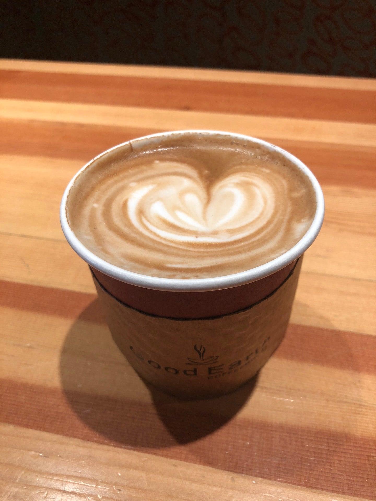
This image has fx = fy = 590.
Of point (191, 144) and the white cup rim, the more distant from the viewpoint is point (191, 144).
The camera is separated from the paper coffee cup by 217 mm.
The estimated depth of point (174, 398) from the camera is 277 mm.
